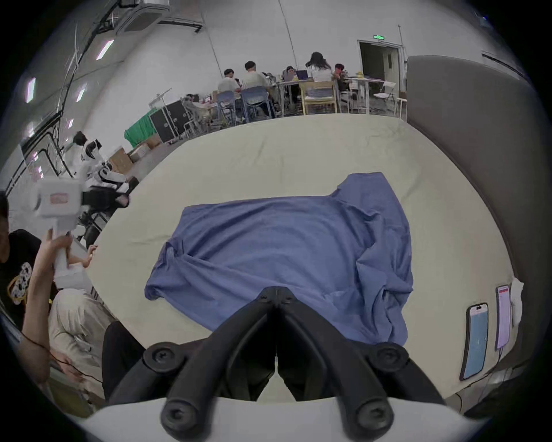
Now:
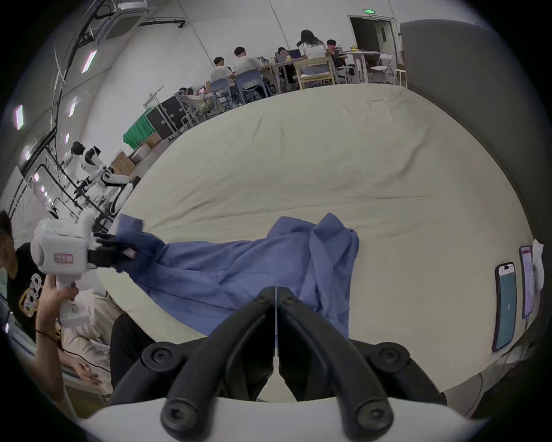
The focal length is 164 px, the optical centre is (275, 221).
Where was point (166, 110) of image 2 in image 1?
[170, 113]
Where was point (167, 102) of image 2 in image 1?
[172, 105]
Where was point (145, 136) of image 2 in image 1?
[147, 136]
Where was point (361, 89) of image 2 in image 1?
[362, 121]
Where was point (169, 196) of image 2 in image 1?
[167, 210]
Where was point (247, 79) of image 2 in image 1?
[252, 95]
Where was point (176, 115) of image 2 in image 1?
[179, 120]
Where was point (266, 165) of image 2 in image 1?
[265, 196]
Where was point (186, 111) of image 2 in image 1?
[190, 118]
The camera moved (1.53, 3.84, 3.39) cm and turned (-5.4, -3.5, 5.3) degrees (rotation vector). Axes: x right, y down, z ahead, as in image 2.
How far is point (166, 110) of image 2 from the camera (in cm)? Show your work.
Match in image 1: (170, 113)
Lens distortion: too large to triangulate
Depth by eye ≈ 347.4 cm
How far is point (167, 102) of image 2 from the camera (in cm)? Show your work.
Match in image 1: (172, 105)
Lens distortion: too large to triangulate
Depth by eye ≈ 344.2 cm
